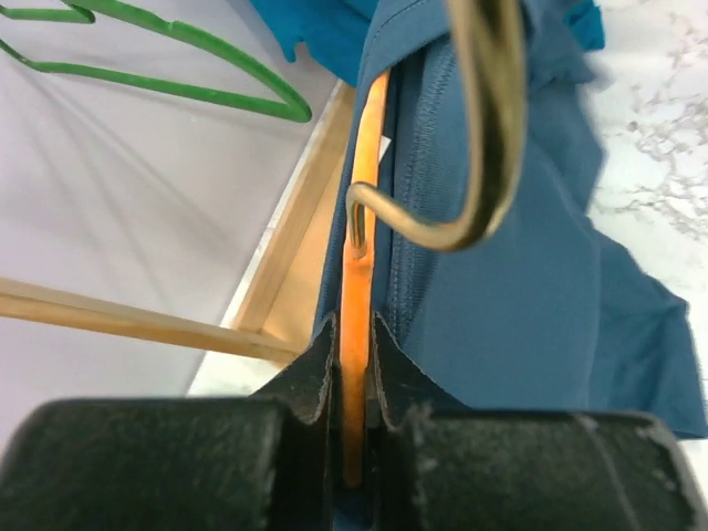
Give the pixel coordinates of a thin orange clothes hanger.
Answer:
[362,221]

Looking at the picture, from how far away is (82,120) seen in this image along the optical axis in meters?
0.502

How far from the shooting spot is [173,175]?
23.78 inches

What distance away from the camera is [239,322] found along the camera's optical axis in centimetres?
64.6

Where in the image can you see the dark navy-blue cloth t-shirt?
[509, 300]

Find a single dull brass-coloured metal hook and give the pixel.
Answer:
(492, 133)

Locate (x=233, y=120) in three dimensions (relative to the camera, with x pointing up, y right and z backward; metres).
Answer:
(0.220, -0.189, -0.646)

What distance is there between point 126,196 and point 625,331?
600mm

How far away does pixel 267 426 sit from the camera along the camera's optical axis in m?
0.034

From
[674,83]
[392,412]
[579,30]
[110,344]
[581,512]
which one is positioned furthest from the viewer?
[110,344]

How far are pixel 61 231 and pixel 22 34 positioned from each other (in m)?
0.212

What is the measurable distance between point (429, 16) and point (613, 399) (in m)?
0.379

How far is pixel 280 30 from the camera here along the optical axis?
0.578 m

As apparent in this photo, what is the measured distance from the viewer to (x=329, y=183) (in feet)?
2.265

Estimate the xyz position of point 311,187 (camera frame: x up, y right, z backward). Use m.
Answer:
(0.123, -0.076, -0.672)

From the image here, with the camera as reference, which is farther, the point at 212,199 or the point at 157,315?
the point at 212,199

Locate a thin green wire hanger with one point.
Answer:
(166, 84)

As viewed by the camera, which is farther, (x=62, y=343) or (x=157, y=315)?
(x=62, y=343)

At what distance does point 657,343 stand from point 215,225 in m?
0.592

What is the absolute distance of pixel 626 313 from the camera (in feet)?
1.323

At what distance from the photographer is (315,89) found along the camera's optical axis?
737 millimetres
